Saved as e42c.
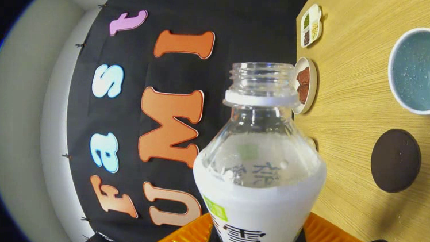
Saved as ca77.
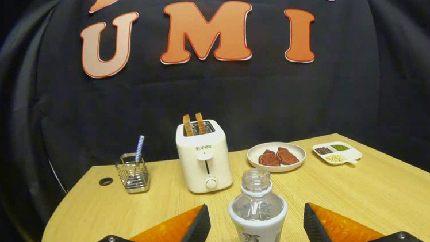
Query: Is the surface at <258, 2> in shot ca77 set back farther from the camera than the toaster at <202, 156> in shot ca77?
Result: yes
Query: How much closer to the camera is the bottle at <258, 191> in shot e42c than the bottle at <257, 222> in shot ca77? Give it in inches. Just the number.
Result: 2.9
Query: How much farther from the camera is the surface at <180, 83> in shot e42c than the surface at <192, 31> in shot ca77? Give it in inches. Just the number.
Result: 6.5
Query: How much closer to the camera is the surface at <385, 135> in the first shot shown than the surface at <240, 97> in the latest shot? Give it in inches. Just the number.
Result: 21.7
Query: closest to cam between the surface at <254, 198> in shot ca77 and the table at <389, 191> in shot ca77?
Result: surface at <254, 198> in shot ca77
